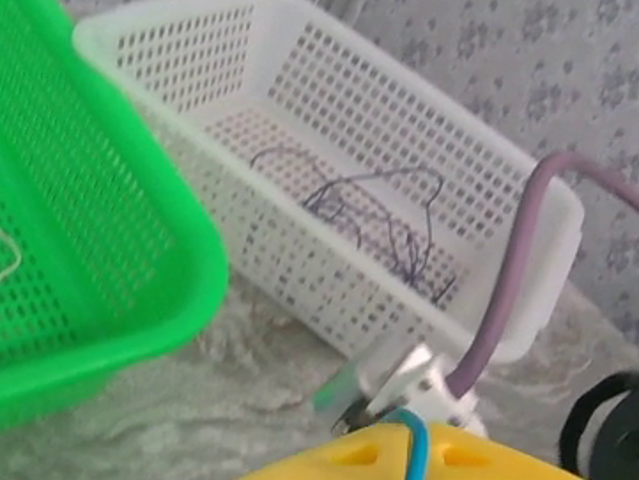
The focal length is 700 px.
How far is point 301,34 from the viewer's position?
0.626 m

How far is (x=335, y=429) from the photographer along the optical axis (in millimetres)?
225

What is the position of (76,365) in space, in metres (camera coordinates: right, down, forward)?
(-0.095, 0.049, 0.289)

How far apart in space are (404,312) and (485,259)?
220 millimetres

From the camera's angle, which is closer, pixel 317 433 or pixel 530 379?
pixel 317 433

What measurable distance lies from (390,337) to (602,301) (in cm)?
56.7

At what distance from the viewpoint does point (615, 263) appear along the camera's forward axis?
0.712 metres

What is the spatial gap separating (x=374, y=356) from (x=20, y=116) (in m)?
0.342

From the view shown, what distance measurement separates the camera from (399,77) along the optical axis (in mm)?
604

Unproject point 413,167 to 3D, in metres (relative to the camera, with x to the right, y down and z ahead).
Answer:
(0.085, -0.066, 0.621)

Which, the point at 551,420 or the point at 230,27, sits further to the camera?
the point at 230,27

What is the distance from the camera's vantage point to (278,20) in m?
0.621

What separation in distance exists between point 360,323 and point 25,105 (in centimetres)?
25.7

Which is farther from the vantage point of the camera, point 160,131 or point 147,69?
point 147,69

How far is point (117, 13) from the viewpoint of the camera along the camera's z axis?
1.550 feet

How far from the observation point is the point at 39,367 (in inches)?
11.16

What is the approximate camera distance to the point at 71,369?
287 millimetres
